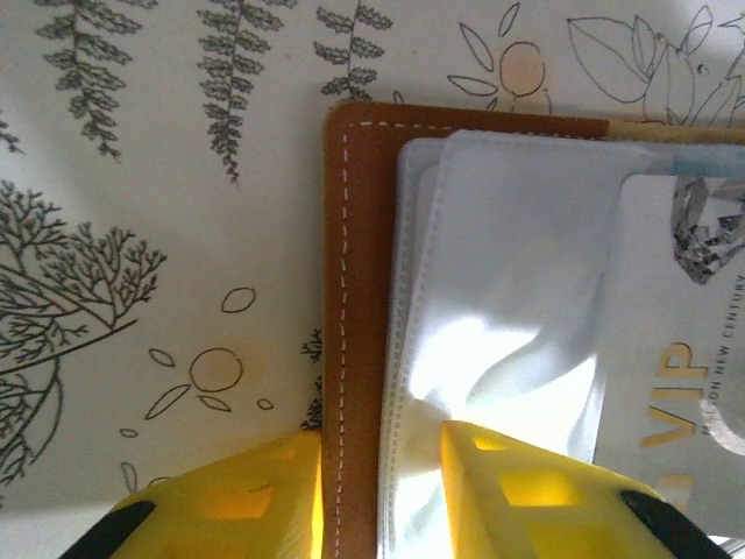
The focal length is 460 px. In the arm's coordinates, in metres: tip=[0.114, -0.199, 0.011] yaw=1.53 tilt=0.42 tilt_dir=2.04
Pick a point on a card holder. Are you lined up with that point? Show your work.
Card holder: pixel (349, 291)
Where the gripper would land: (385, 446)
Error right in the picture: about -0.005 m
Error up in the picture: about 0.034 m
Picture right, in the arm's axes = (cos(yaw), sin(yaw)) = (cos(1.53), sin(1.53)) = (0.041, 0.999)
Picture up, in the arm's axes = (-sin(yaw), cos(yaw)) = (-0.999, 0.041)
Move = error right * picture right + error up * picture up = -0.005 * (0.041, 0.999) + 0.034 * (-0.999, 0.041) = (-0.034, -0.004) m
Goal = tip + move = (0.114, -0.199) + (-0.034, -0.004) = (0.080, -0.203) m
Length of the move = sqrt((-0.034)^2 + (-0.004)^2) = 0.034 m
Lined up (within 0.02 m)? 0.034 >= 0.02, so no
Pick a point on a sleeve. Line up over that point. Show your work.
Sleeve: pixel (687, 373)
Where the gripper would land: (385, 446)
Error right in the picture: about 0.071 m
Error up in the picture: about 0.009 m
Picture right, in the arm's axes = (cos(yaw), sin(yaw)) = (cos(1.53), sin(1.53)) = (0.041, 0.999)
Picture up, in the arm's axes = (-sin(yaw), cos(yaw)) = (-0.999, 0.041)
Move = error right * picture right + error up * picture up = 0.071 * (0.041, 0.999) + 0.009 * (-0.999, 0.041) = (-0.006, 0.071) m
Goal = tip + move = (0.114, -0.199) + (-0.006, 0.071) = (0.108, -0.128) m
Length of the move = sqrt((-0.006)^2 + 0.071^2) = 0.071 m
Lined up before the move (within 0.02 m)? 0.071 >= 0.02, so no
